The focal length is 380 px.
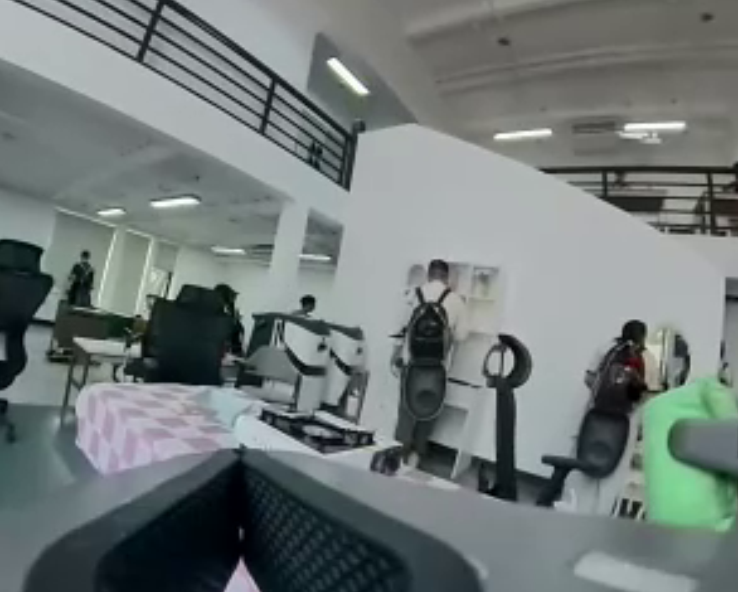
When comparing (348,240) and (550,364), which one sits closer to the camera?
(550,364)

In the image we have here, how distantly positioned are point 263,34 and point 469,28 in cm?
394.9

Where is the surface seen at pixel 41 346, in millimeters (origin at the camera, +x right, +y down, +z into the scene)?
(-4687, 851, 4159)

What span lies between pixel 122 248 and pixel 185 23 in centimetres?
435.9

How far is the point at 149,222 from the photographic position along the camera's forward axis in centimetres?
562.6

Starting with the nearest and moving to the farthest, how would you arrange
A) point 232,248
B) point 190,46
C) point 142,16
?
point 142,16 < point 190,46 < point 232,248

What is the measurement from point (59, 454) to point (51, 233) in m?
5.69

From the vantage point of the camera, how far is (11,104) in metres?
2.25

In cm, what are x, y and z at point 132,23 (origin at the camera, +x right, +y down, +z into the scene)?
(-185.0, -237.0, 232.2)

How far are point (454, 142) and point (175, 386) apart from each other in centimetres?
410.9

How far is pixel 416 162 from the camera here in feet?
14.73

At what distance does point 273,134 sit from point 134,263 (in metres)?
3.84

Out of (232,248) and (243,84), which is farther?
(232,248)

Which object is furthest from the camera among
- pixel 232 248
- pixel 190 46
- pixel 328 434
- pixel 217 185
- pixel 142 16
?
pixel 232 248

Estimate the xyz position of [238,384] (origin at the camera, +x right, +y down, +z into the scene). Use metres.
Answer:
(-0.797, 0.571, 2.260)

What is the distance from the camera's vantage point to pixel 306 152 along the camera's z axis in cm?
461.1

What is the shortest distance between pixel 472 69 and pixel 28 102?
24.084ft

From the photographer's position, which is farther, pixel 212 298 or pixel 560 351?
pixel 560 351

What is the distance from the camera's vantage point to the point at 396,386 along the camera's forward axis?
12.040ft

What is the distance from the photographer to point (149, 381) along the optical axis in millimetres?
1877

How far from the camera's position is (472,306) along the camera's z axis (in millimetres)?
3870

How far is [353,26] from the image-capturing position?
493.2cm

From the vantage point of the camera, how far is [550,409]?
11.305ft
